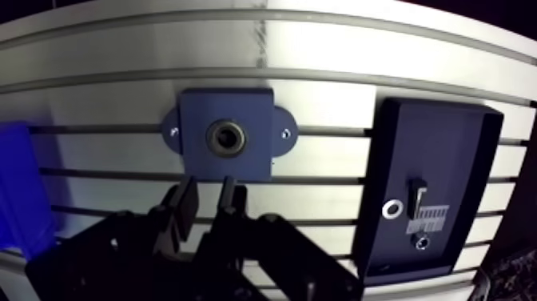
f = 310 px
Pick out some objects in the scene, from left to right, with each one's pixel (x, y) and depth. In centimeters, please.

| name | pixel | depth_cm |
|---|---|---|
| blue plastic bin | [27, 223] | 25.5 |
| metal bushing | [225, 138] | 24.8 |
| blue square mounting block | [252, 109] | 23.7 |
| silver washer | [385, 210] | 29.3 |
| metal bushing | [420, 241] | 30.5 |

